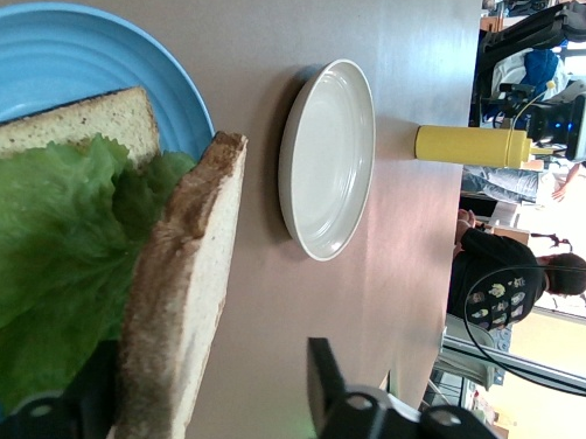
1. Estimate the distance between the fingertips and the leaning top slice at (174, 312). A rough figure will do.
5 centimetres
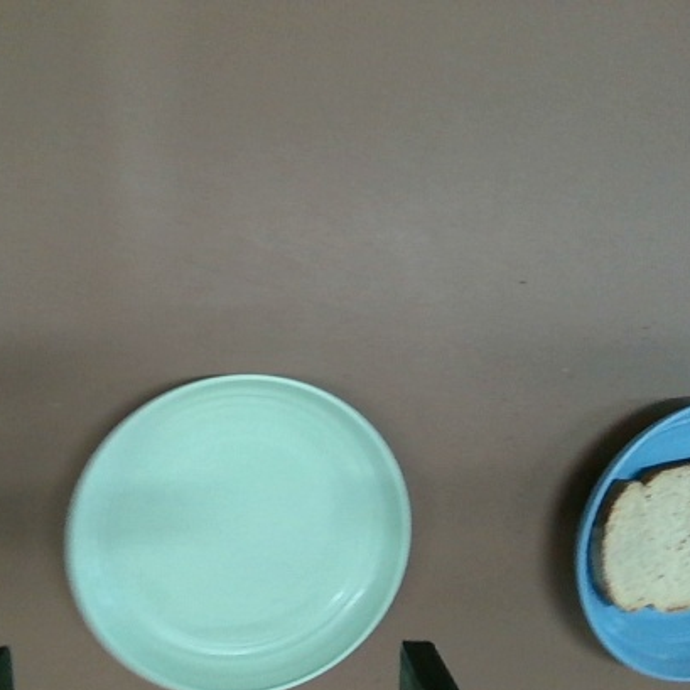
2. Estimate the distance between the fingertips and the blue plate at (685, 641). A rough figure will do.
44 centimetres
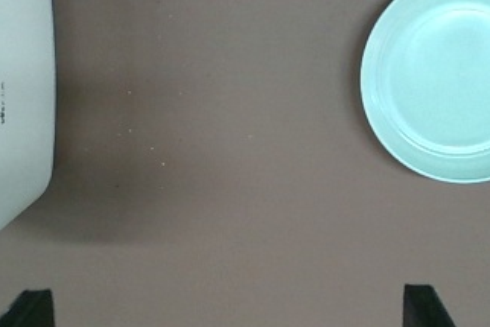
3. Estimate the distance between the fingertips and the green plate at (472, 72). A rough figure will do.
44 centimetres
